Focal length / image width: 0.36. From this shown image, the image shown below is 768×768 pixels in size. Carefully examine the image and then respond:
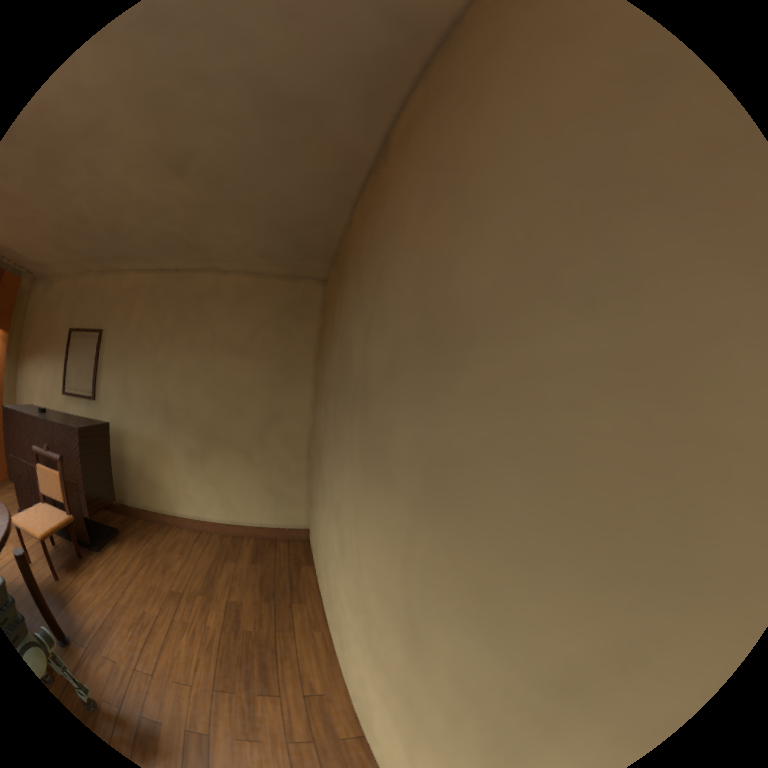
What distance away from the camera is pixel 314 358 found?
291.1 cm

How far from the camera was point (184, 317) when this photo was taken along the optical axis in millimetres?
2423

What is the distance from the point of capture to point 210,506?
244.9cm

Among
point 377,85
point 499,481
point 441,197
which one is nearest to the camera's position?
point 499,481

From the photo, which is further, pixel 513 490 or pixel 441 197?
pixel 441 197

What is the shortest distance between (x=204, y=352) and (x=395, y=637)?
2.996m

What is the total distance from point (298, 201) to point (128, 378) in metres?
2.696

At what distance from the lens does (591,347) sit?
0.620 feet

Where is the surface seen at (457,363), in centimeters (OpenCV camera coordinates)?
(11.0, -3.1, 39.7)

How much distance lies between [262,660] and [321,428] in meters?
1.756

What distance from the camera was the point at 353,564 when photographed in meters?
0.861

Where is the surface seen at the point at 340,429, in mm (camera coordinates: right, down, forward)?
(-202, 211, 1246)

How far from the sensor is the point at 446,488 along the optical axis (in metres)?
0.388

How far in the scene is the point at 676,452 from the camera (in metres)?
0.106

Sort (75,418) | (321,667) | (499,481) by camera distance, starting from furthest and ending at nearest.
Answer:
(75,418) > (321,667) > (499,481)

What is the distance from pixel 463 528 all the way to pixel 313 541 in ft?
8.329

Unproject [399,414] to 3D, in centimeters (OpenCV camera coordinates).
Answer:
(3.4, 6.6, 59.3)

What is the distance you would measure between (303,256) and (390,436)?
2.333m

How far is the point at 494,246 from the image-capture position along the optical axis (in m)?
0.320

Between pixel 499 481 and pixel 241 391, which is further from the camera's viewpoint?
pixel 241 391

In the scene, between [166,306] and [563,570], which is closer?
[563,570]

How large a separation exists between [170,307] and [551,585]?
354.3cm

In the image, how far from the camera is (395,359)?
647 mm
